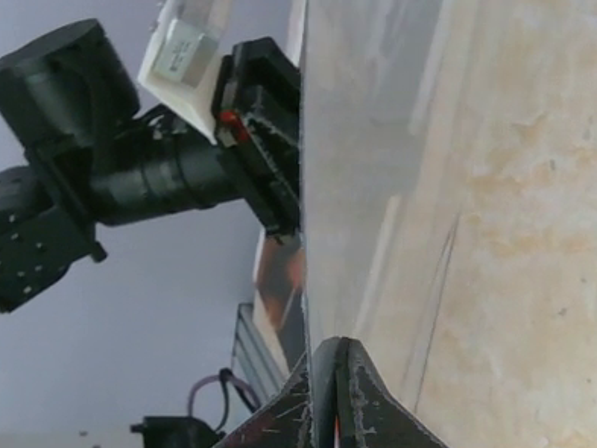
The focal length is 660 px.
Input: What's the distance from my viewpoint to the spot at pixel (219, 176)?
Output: ~382 mm
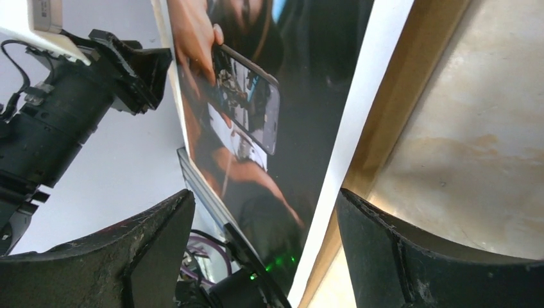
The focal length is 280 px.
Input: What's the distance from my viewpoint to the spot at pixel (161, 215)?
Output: ~102 mm
